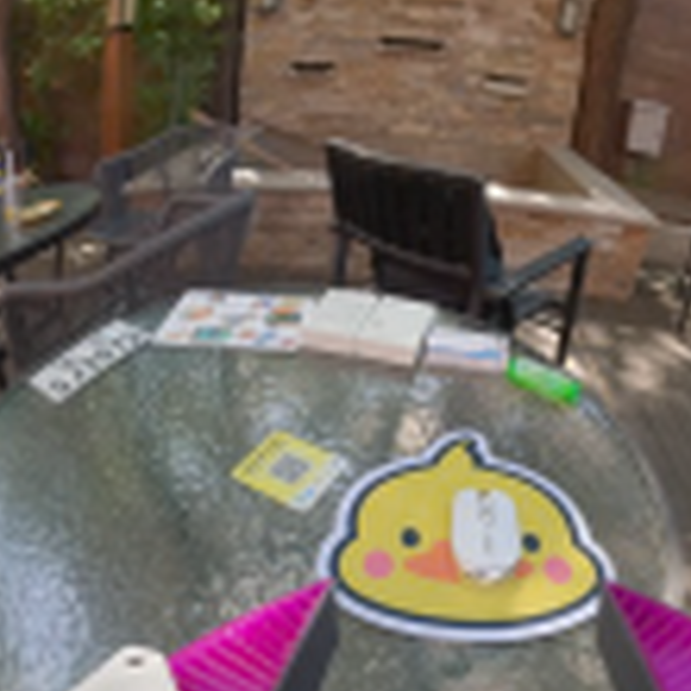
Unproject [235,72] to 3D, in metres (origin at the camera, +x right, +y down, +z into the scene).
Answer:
(-0.960, -2.127, 3.882)

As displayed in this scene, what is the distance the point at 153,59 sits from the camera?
330.3 cm

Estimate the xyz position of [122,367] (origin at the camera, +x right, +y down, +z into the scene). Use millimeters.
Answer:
(-293, 23, 671)

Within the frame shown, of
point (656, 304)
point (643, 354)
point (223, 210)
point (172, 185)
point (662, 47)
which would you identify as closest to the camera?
point (223, 210)

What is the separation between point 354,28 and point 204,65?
1.15 meters

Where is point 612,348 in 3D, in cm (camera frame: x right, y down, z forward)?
(112.3, 0.1, 214.1)

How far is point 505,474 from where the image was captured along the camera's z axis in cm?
50.7

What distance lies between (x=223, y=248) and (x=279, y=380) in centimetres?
54.7

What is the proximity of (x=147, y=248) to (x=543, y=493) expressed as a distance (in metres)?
0.78

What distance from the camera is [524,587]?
39.3 centimetres

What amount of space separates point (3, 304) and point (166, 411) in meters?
0.71

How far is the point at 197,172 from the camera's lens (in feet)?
8.69

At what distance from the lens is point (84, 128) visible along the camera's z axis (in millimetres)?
4069

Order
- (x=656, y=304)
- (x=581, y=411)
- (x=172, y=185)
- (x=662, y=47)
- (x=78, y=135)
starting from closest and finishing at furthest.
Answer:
1. (x=581, y=411)
2. (x=172, y=185)
3. (x=656, y=304)
4. (x=662, y=47)
5. (x=78, y=135)

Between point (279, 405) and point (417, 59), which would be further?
point (417, 59)

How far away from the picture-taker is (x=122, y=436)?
1.831 ft

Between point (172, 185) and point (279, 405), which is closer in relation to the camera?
point (279, 405)

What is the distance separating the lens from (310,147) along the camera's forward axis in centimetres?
401.6

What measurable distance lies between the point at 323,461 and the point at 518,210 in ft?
7.19

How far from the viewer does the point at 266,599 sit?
0.39m

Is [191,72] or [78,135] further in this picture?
[78,135]

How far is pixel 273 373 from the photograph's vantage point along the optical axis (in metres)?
0.66

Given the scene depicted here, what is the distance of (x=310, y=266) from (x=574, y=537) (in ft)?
7.78
